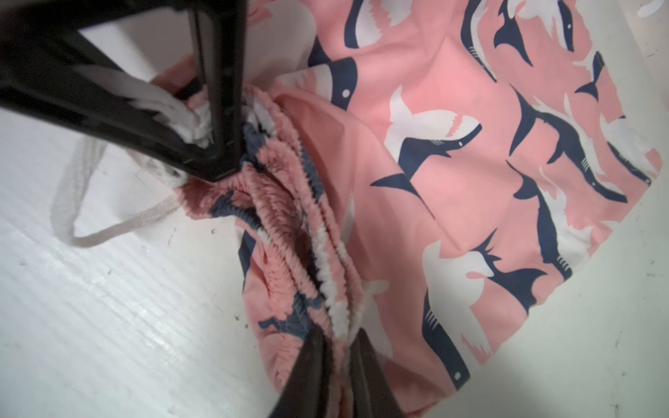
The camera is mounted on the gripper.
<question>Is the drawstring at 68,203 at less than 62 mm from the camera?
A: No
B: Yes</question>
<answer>A</answer>
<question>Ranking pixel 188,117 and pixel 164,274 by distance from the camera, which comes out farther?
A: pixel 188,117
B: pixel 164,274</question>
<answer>B</answer>
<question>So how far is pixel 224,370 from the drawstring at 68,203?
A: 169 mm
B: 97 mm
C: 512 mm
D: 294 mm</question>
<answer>B</answer>
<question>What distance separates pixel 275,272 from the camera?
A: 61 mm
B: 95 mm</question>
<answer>B</answer>
